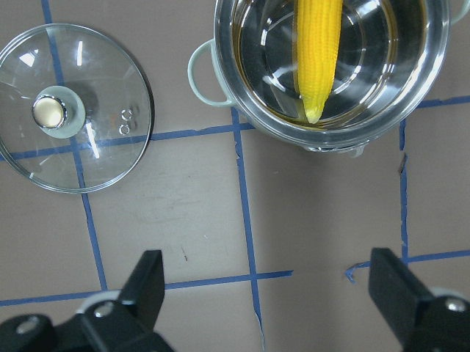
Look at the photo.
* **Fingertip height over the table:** 0.357 m.
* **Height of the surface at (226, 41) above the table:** 0.134 m.
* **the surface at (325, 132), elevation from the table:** 0.129 m.
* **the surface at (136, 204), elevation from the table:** 0.000 m.
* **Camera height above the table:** 0.505 m.
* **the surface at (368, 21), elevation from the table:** 0.049 m.
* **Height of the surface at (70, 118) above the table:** 0.046 m.
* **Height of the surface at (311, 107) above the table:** 0.080 m.
